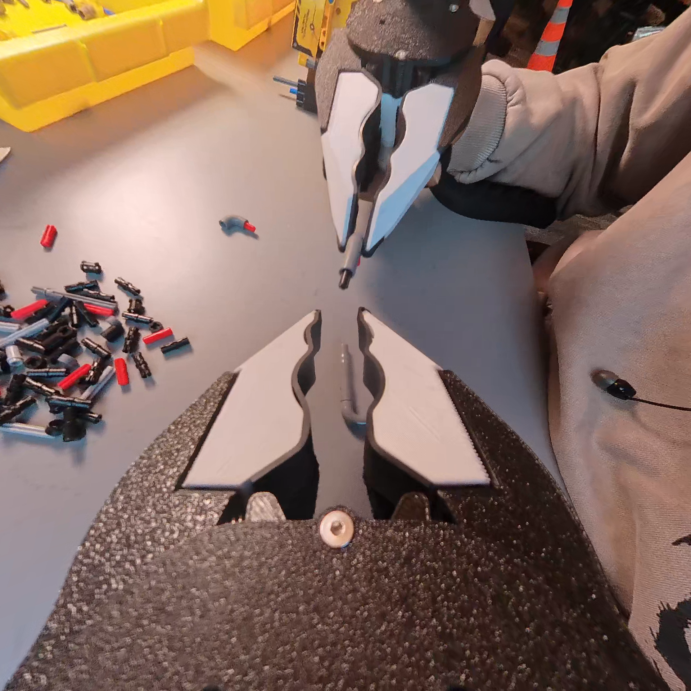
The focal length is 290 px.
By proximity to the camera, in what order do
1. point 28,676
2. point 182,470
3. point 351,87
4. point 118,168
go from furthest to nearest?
point 118,168 > point 351,87 > point 182,470 > point 28,676

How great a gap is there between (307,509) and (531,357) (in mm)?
216

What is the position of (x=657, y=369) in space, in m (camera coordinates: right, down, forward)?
(0.187, 0.015, 0.173)

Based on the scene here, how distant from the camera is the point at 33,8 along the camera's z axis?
0.273 m

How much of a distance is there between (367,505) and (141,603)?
0.142 meters

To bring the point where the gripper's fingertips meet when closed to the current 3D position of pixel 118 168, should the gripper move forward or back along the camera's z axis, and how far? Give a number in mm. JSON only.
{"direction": "forward", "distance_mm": 73}

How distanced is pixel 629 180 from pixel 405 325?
0.962 ft

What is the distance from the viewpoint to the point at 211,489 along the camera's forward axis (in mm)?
63

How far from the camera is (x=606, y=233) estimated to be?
0.218 meters

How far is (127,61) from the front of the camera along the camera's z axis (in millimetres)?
233

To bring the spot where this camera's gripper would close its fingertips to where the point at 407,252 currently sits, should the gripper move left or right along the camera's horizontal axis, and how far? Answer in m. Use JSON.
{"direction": "right", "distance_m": 0.057}

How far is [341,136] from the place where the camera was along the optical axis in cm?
15.7

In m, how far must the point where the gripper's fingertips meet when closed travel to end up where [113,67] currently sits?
0.282

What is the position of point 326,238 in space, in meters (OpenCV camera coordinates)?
(-0.017, -0.092, 0.249)

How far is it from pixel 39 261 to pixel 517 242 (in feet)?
1.330

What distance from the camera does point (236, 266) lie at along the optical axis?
215mm

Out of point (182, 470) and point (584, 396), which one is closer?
point (182, 470)

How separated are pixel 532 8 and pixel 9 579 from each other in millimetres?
5320

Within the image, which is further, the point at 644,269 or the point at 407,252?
the point at 407,252

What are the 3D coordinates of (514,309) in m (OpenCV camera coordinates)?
(0.157, -0.034, 0.269)

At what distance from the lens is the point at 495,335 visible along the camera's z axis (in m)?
0.249

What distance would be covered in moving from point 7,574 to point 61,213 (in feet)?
0.678

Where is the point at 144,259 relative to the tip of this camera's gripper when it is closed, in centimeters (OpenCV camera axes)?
(-13.7, -4.4, 4.6)

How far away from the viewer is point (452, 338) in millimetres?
236

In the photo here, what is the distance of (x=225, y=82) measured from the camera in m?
0.309

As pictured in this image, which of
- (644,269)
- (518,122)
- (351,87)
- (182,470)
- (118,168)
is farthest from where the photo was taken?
(518,122)

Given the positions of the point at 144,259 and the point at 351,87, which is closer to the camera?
the point at 351,87
